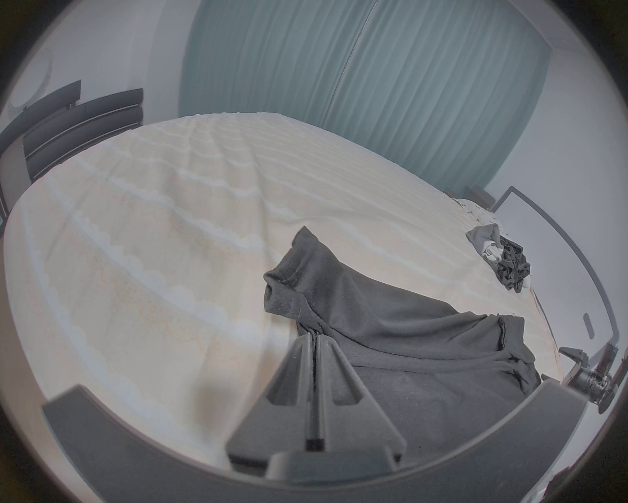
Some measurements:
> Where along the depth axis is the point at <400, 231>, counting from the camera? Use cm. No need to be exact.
29 centimeters
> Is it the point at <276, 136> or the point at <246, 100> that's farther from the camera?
the point at <246, 100>
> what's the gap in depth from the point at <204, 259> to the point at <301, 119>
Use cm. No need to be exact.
111 centimeters
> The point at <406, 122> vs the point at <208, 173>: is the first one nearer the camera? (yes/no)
no
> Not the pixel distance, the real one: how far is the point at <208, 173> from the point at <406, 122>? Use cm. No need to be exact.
158 centimeters
